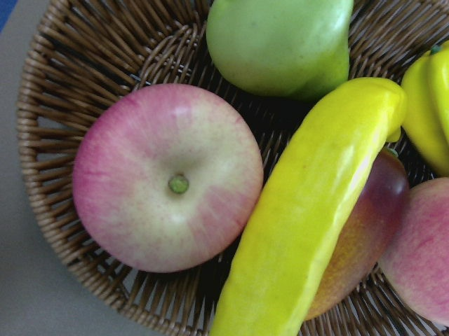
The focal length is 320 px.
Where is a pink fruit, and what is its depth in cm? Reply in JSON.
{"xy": [414, 264], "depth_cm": 16.9}
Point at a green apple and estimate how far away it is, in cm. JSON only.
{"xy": [281, 48], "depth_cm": 14.8}
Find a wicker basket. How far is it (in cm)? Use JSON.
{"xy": [97, 50], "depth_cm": 16.7}
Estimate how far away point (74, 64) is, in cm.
16.0
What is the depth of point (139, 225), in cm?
12.7
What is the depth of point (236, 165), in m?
0.134
